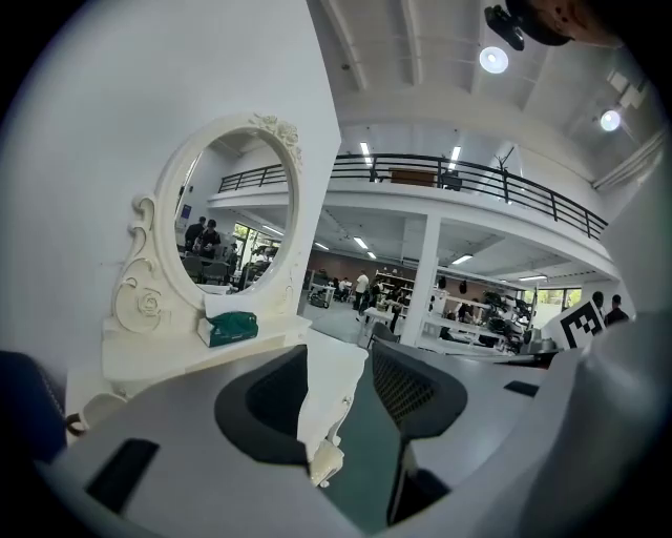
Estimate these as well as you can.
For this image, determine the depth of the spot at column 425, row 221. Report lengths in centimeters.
247 cm
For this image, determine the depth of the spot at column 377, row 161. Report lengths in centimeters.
289 cm
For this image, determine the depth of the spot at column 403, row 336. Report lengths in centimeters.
217 cm
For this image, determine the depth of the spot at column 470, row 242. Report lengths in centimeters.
307 cm
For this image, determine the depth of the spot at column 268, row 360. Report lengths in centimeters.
7 cm
